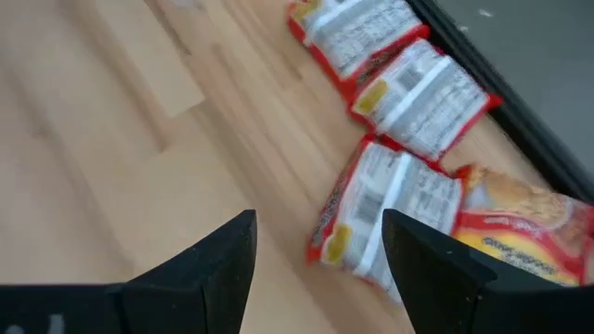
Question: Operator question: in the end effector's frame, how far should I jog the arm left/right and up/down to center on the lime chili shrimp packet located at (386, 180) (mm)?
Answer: 69 millimeters right, 47 millimeters down

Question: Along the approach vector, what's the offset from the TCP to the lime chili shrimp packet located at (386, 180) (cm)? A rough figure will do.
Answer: 15 centimeters

